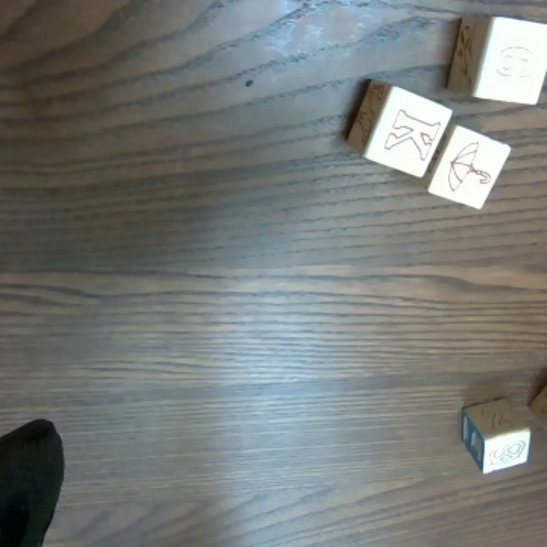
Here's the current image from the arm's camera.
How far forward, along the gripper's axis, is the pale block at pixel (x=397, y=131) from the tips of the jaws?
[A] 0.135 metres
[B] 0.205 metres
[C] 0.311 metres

[A] 0.135 metres

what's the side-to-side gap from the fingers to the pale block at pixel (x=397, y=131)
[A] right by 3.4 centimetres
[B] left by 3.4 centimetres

[A] right by 3.4 centimetres

